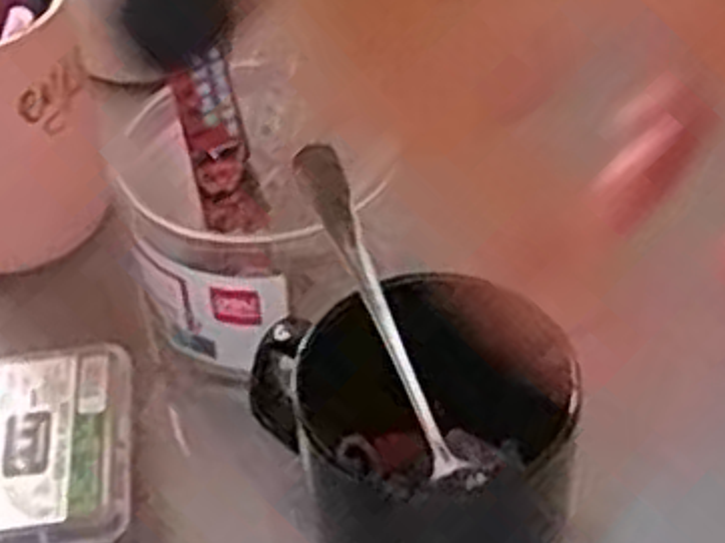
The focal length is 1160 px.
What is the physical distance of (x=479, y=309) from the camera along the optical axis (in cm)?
40.3

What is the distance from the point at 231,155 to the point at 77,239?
7.7 centimetres

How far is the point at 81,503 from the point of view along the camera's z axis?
43.1 centimetres

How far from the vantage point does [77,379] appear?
1.532 feet

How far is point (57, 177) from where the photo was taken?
0.506 metres

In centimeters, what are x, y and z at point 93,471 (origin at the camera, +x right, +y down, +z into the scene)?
(-9.8, 7.1, 43.8)

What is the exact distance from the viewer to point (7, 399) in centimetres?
46.1

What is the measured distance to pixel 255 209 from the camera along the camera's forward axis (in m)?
0.499

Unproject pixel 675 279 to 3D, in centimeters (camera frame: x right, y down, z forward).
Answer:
(13.9, 0.3, 51.4)

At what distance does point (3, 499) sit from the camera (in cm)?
43.7

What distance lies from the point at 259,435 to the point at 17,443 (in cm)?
9.7

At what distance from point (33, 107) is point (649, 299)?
277 millimetres

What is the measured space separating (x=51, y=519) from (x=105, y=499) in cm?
2.0

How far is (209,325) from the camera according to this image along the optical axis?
0.477 meters

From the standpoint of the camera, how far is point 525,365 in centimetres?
39.8

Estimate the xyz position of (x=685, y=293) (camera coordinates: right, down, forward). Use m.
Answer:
(0.143, 0.009, 0.514)
